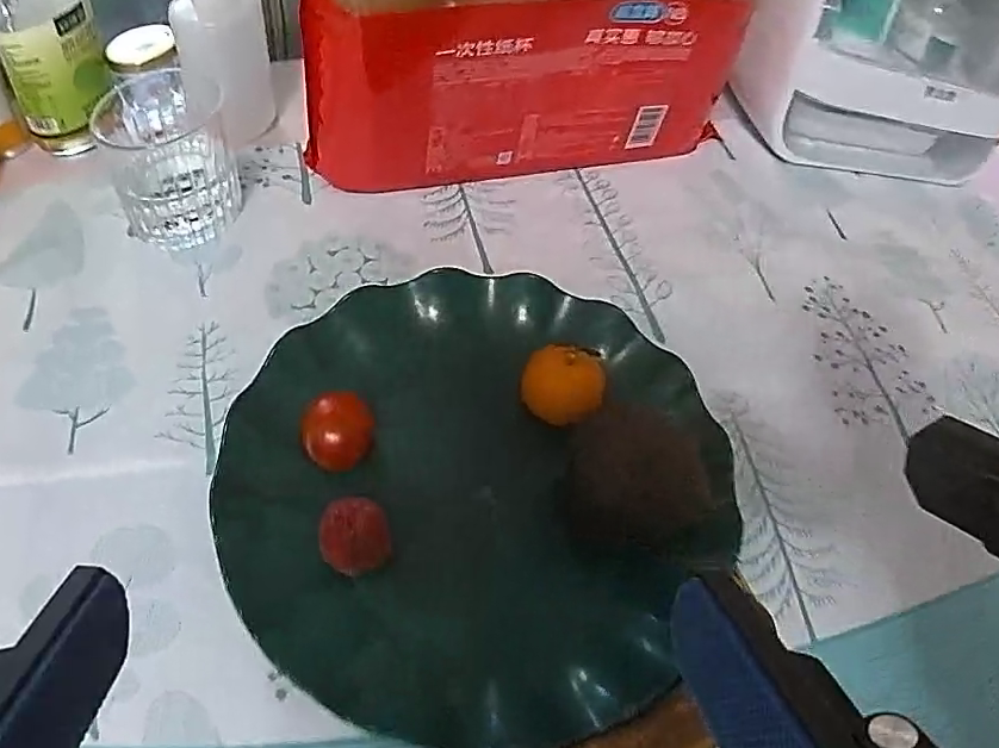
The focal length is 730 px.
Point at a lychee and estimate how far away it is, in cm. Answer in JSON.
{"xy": [355, 534], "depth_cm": 30.3}
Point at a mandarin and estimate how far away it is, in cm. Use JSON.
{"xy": [564, 385], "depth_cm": 33.8}
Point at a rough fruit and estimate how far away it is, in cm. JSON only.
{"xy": [641, 480], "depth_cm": 28.9}
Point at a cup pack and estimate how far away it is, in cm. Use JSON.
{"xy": [516, 97], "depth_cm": 40.1}
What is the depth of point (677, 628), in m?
0.110
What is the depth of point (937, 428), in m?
0.106
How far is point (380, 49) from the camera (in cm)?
35.1
